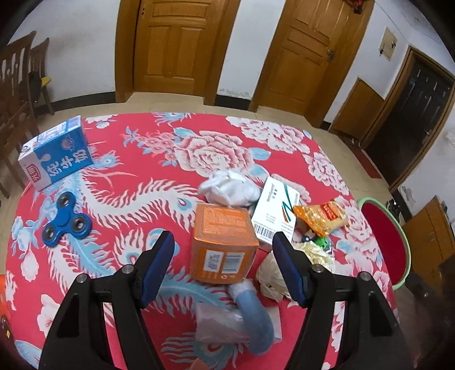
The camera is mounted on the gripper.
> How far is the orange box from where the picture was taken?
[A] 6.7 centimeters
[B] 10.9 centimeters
B
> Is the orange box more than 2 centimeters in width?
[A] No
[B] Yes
B
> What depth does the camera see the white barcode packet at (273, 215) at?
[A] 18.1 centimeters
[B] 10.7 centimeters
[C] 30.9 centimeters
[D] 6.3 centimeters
A
